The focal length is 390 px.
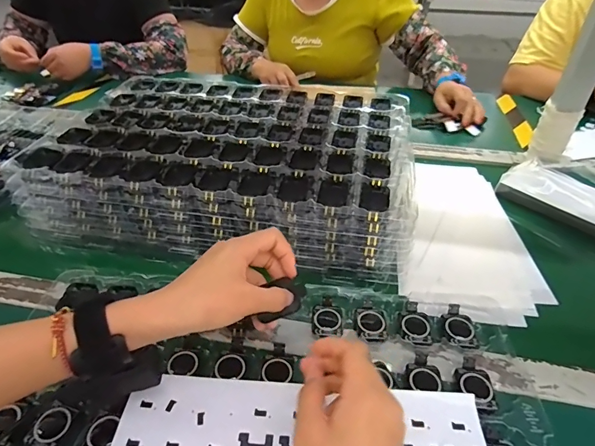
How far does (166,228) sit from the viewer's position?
480 millimetres

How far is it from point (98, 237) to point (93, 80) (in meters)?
0.654

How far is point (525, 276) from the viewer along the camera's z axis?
0.485 m

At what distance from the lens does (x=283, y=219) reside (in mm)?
440

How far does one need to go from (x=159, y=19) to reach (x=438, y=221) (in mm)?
916

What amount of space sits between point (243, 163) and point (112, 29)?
0.923 metres

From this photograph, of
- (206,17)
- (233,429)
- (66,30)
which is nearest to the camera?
(233,429)

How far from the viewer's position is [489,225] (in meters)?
0.565

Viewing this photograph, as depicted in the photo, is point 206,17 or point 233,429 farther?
point 206,17

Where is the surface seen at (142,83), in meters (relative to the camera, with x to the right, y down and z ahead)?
(-0.276, -0.249, 0.684)

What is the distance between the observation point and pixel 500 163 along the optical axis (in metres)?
0.701

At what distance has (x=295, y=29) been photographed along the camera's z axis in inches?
38.26

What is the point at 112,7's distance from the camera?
108.2cm

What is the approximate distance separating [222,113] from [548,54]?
82.0 cm

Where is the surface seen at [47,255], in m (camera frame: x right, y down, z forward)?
(-0.461, 0.060, 0.710)

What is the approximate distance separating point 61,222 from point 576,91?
77.5 centimetres

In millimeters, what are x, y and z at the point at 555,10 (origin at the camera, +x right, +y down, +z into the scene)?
(601, -496, 900)

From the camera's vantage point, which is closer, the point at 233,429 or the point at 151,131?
the point at 233,429

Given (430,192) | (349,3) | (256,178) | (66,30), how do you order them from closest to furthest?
1. (256,178)
2. (430,192)
3. (349,3)
4. (66,30)

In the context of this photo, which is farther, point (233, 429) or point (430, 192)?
point (430, 192)

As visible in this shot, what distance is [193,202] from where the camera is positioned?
1.470ft

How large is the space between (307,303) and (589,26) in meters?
0.566

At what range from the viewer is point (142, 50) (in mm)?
1004
